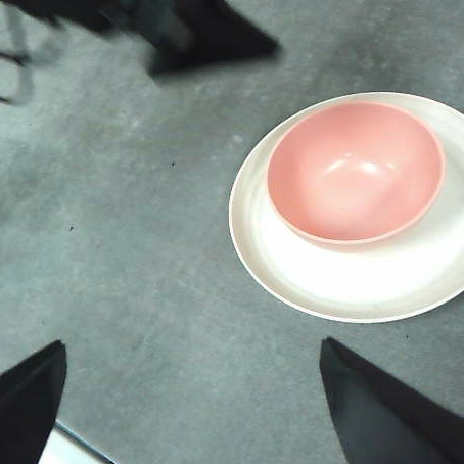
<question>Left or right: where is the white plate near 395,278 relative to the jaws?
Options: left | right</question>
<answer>right</answer>
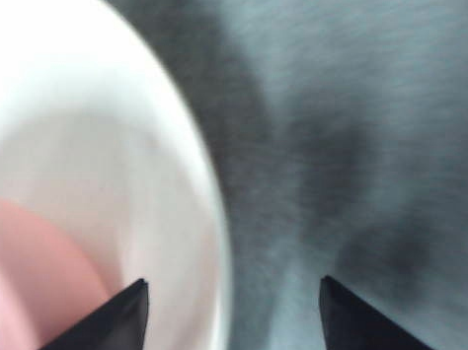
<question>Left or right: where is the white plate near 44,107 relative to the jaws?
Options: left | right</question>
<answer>left</answer>
